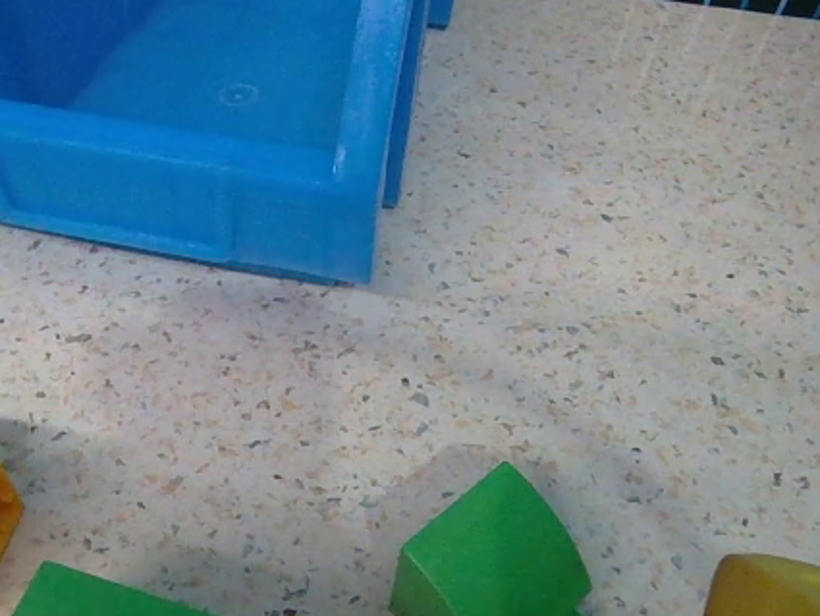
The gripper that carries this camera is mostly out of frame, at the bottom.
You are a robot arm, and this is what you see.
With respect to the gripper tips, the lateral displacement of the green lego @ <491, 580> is 3 centimeters right.
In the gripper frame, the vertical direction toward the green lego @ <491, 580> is down.
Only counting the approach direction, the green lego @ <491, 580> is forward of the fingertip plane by 4 centimeters.
